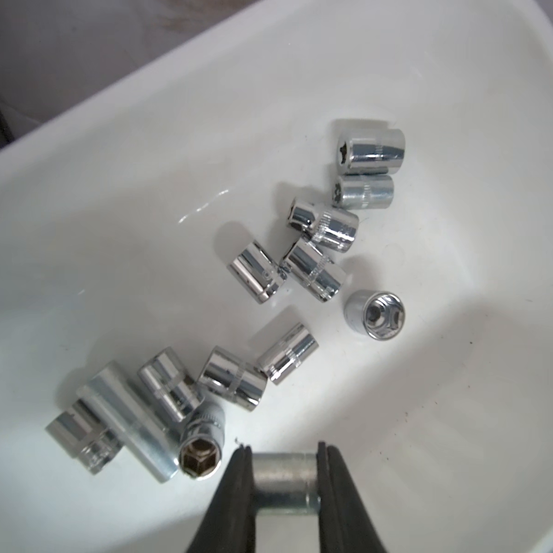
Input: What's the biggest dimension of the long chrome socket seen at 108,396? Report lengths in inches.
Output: About 1.9 inches
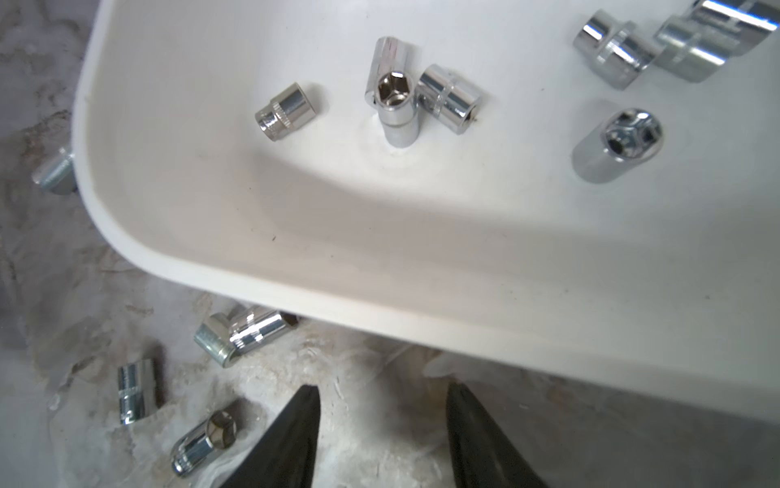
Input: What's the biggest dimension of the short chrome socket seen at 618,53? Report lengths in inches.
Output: About 1.1 inches
